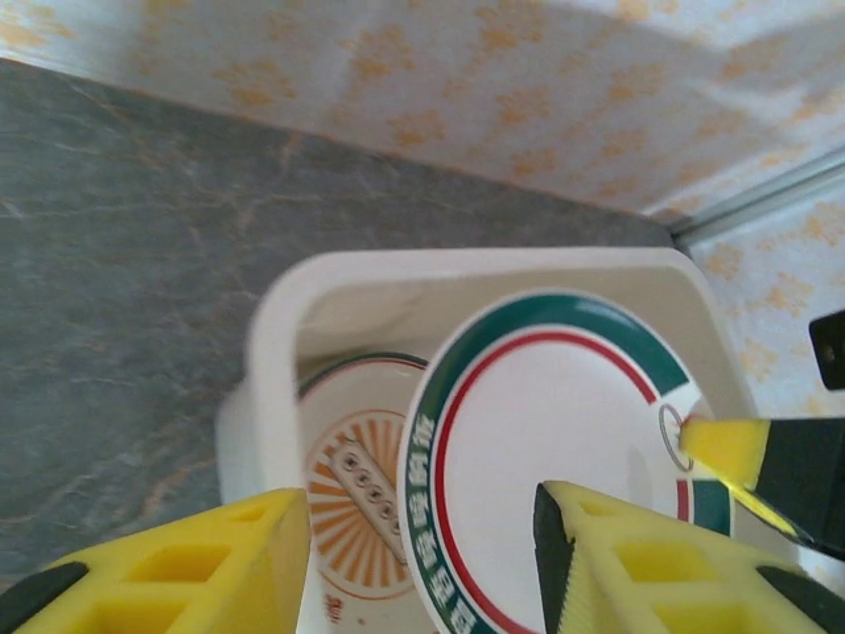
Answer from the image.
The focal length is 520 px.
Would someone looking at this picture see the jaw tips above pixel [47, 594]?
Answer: Yes.
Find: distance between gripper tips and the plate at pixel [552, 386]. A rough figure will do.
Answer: About 6 inches from the plate at pixel [552, 386].
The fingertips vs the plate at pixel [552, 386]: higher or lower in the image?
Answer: The fingertips are lower in the image.
